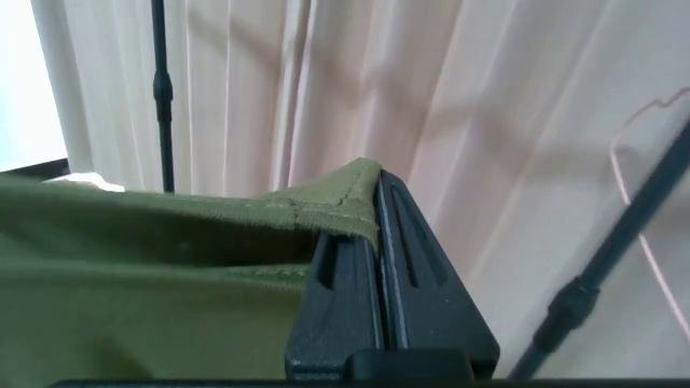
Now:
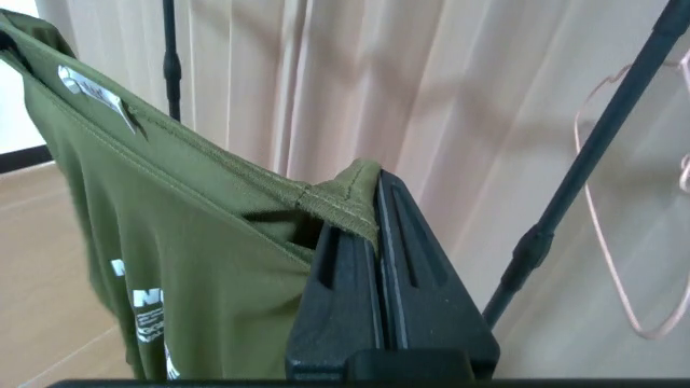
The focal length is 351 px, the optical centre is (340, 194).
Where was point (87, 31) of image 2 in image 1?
[84, 50]
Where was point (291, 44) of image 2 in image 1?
[292, 63]
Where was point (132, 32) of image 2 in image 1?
[127, 51]
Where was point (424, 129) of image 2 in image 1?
[436, 153]
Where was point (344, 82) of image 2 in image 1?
[349, 102]
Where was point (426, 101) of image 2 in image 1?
[438, 123]
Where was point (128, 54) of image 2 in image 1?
[124, 73]
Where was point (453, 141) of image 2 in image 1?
[468, 166]
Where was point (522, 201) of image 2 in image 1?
[546, 232]
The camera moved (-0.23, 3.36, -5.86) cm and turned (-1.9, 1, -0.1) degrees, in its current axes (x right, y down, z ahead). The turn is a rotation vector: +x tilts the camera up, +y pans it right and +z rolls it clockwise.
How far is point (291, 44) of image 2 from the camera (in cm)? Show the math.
Same point in image 1: (292, 63)
Lens distortion: small
Corrected for the turn = (292, 63) rotated by (1.9, -1, 0.1) degrees = (285, 49)
Disparity in x = 285 - 291 = -6 px, too small to triangulate
Depth by eye ≈ 73.1 cm
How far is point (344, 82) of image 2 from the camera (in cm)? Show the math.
Same point in image 1: (349, 102)
Lens distortion: small
Corrected for the turn = (349, 102) rotated by (1.9, -1, 0.1) degrees = (343, 89)
Disparity in y = 89 - 82 = 7 px, too small to triangulate
Depth by eye ≈ 72.9 cm
